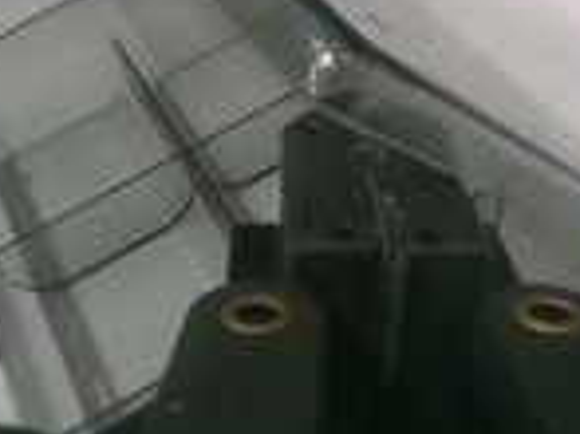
**Question:** Say the depth of the spot at (376, 432). No need to be exact. Spell it out.
**Answer:** Eight centimetres

**Question:** Give me the range from the camera to the spot at (9, 234). No need to be exact. Spell it out.
**Answer:** Twenty-six centimetres

**Question:** Could you check if the spot at (21, 41) is closer to the camera than 40 centimetres?
**Answer:** Yes

**Question:** From where this photo was taken, how far away is the spot at (270, 72)? No need to be exact. Spell it out.
**Answer:** Twenty-eight centimetres

**Question:** From where this photo was taken, how far away is the spot at (140, 187)? No need to be exact. Spell it out.
**Answer:** Twenty-six centimetres

**Question:** how far away is the spot at (88, 262) from the camera in this shot
No need to be exact. Spell it out.
**Answer:** Twenty-five centimetres

